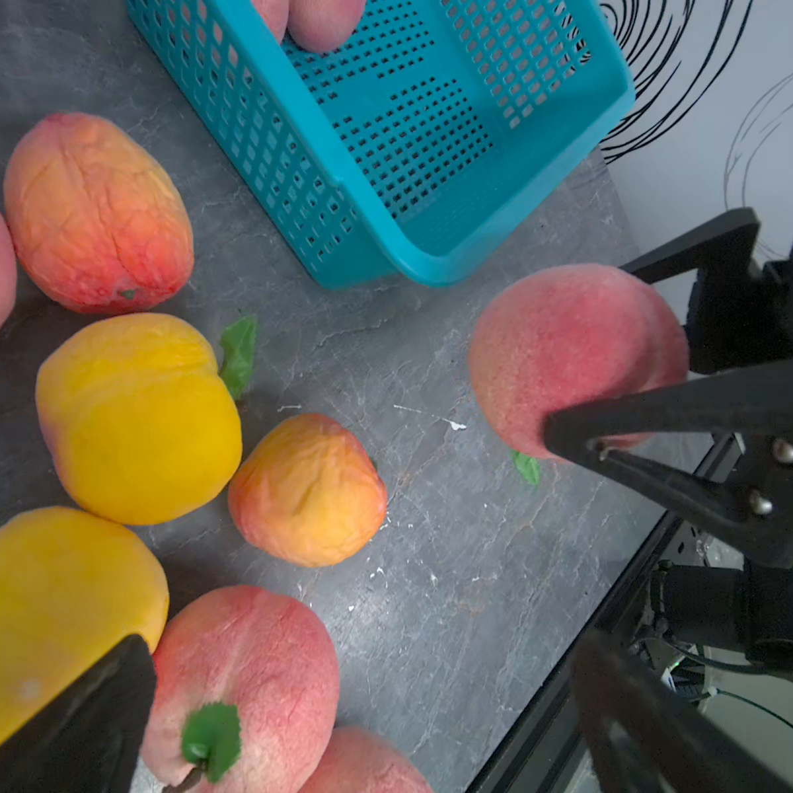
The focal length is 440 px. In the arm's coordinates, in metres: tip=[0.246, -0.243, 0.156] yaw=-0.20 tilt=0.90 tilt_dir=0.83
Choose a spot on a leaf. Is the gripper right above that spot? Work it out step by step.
Leaf: pixel (213, 728)
Where the gripper would land: (220, 595)
Error right in the picture ≈ -0.009 m
Error up in the picture ≈ -0.033 m
Picture right, in the arm's axes = (cos(yaw), sin(yaw)) = (cos(-0.20), sin(-0.20)) = (0.980, -0.199)
Picture up, in the arm's axes = (-sin(yaw), cos(yaw)) = (0.199, 0.980)
Move = error right × picture right + error up × picture up = -0.009 × (0.980, -0.199) + (-0.033) × (0.199, 0.980) = (-0.015, -0.031) m
New position = tip + move = (0.246, -0.243) + (-0.015, -0.031) = (0.231, -0.274) m
Length of the move = √((-0.015)² + (-0.031)²) = 0.034 m
Lined up (within 0.02 m)? 0.034 ≥ 0.02, so no
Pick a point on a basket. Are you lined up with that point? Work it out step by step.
Basket: pixel (398, 144)
Where the gripper would land: (220, 595)
Error right in the picture ≈ 0.127 m
Error up in the picture ≈ 0.301 m
Picture right, in the arm's axes = (cos(yaw), sin(yaw)) = (cos(-0.20), sin(-0.20)) = (0.980, -0.199)
Picture up, in the arm's axes = (-sin(yaw), cos(yaw)) = (0.199, 0.980)
Move = error right × picture right + error up × picture up = 0.127 × (0.980, -0.199) + 0.301 × (0.199, 0.980) = (0.184, 0.270) m
New position = tip + move = (0.246, -0.243) + (0.184, 0.270) = (0.430, 0.027) m
Length of the move = √(0.184² + 0.270²) = 0.327 m
Lined up (within 0.02 m)? 0.327 ≥ 0.02, so no
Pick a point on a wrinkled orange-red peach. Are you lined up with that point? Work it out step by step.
Wrinkled orange-red peach: pixel (306, 488)
Where the gripper would land: (220, 595)
Error right in the picture ≈ 0.030 m
Error up in the picture ≈ 0.040 m
Picture right, in the arm's axes = (cos(yaw), sin(yaw)) = (cos(-0.20), sin(-0.20)) = (0.980, -0.199)
Picture up, in the arm's axes = (-sin(yaw), cos(yaw)) = (0.199, 0.980)
Move = error right × picture right + error up × picture up = 0.030 × (0.980, -0.199) + 0.040 × (0.199, 0.980) = (0.037, 0.033) m
New position = tip + move = (0.246, -0.243) + (0.037, 0.033) = (0.283, -0.210) m
Length of the move = √(0.037² + 0.033²) = 0.050 m
Lined up (within 0.02 m)? 0.050 ≥ 0.02, so no
